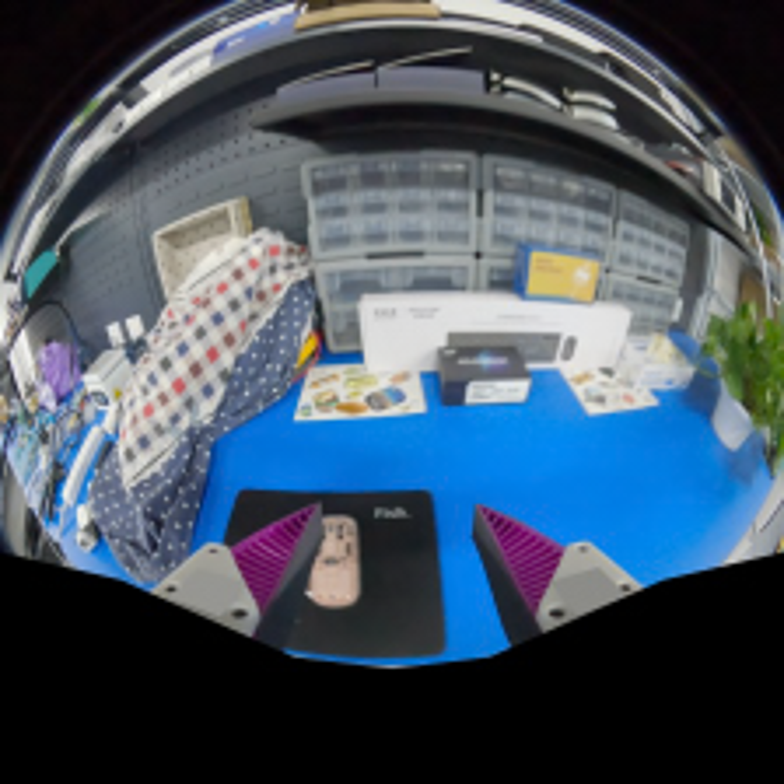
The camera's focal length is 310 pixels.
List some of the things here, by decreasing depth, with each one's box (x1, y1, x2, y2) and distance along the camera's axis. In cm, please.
sticker sheet: [294, 364, 427, 420], 53.6 cm
clear plastic storage drawer: [315, 256, 476, 354], 52.4 cm
white keyboard box: [360, 294, 630, 371], 51.1 cm
clear plastic storage drawer: [476, 259, 514, 290], 50.1 cm
sticker sheet: [564, 371, 658, 416], 48.3 cm
small black box: [438, 346, 532, 406], 46.2 cm
clear plastic storage drawer: [301, 150, 480, 262], 43.2 cm
yellow box: [525, 252, 602, 301], 43.1 cm
checkered cloth: [91, 280, 315, 584], 41.3 cm
clear plastic storage drawer: [483, 158, 616, 259], 41.2 cm
checkered cloth: [119, 231, 312, 490], 38.5 cm
pink computer mouse: [304, 514, 360, 609], 26.6 cm
black mouse pad: [224, 490, 444, 658], 24.5 cm
purple object: [231, 508, 318, 612], 9.7 cm
purple object: [476, 508, 564, 616], 9.6 cm

